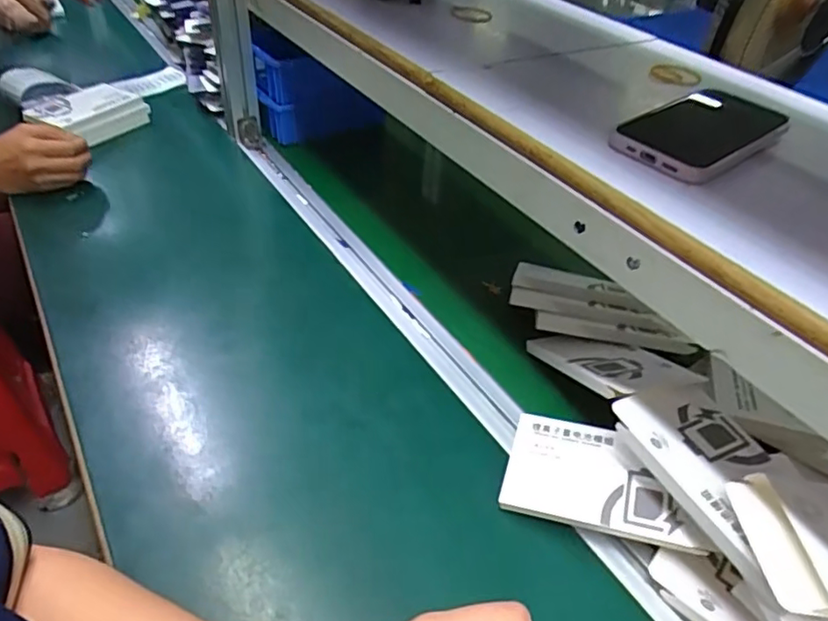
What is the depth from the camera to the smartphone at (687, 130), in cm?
42.9
